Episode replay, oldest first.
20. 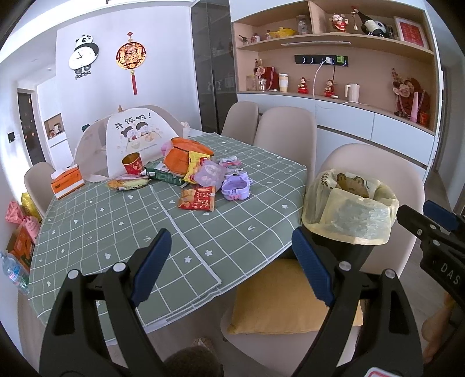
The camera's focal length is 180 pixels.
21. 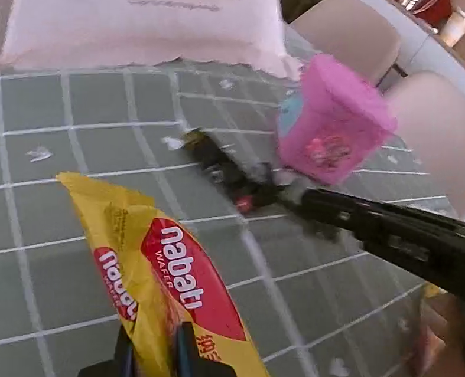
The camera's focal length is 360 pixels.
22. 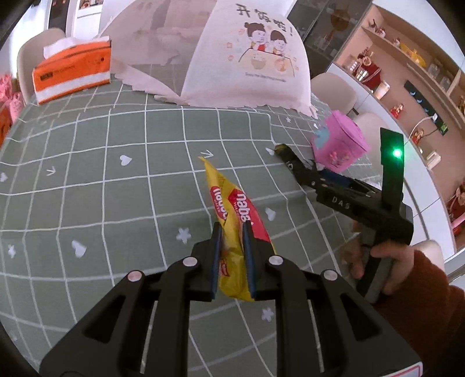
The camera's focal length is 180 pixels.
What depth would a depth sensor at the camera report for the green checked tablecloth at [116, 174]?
15.5 cm.

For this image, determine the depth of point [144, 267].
12.3 cm.

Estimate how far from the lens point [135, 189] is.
15.6 cm.

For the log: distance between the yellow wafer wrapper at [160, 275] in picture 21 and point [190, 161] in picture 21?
14.7 cm.

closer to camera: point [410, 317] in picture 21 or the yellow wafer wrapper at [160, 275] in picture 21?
The yellow wafer wrapper at [160, 275] in picture 21.

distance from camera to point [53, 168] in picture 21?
20.5 cm.

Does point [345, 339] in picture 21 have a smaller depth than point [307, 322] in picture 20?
Yes.

